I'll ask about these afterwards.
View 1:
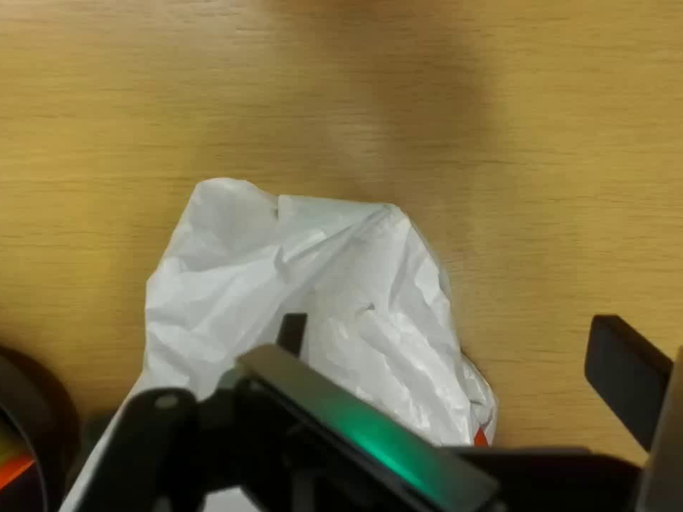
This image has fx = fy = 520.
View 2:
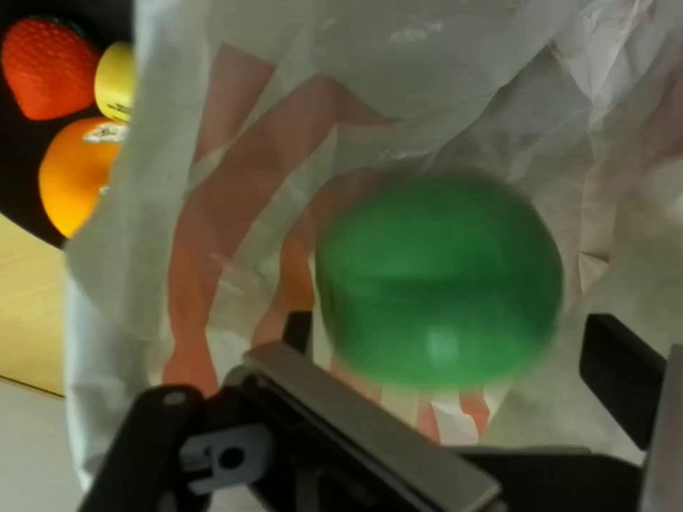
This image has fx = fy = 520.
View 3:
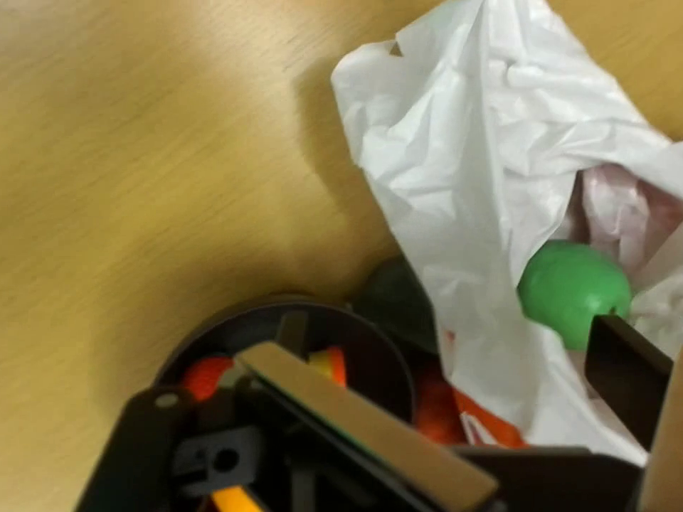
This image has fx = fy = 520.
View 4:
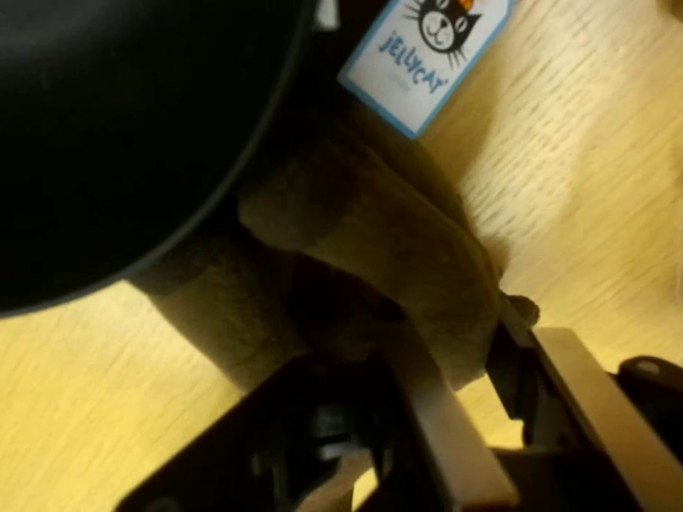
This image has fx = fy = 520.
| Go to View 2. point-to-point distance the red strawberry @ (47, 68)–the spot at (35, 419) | 19 inches |
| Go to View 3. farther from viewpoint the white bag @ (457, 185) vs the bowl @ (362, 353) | the bowl |
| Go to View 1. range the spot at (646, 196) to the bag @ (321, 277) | 8 inches |
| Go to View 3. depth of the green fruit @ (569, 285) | 14 inches |
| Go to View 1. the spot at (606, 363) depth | 6 inches |
